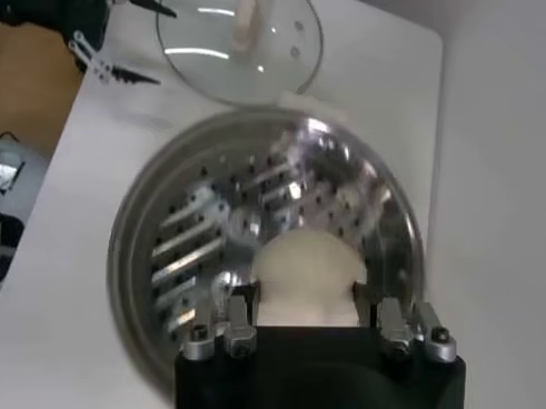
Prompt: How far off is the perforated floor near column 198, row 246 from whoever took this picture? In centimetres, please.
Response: Roughly 39.6 centimetres.

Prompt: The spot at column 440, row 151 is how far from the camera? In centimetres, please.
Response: Roughly 66.8 centimetres.

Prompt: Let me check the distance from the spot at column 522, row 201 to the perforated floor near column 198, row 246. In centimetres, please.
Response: Roughly 41.1 centimetres.

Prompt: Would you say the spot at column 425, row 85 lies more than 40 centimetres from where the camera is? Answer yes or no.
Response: Yes.

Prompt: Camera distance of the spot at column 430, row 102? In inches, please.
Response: Roughly 27.3 inches.

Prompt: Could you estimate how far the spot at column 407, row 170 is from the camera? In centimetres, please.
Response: Roughly 64.9 centimetres.

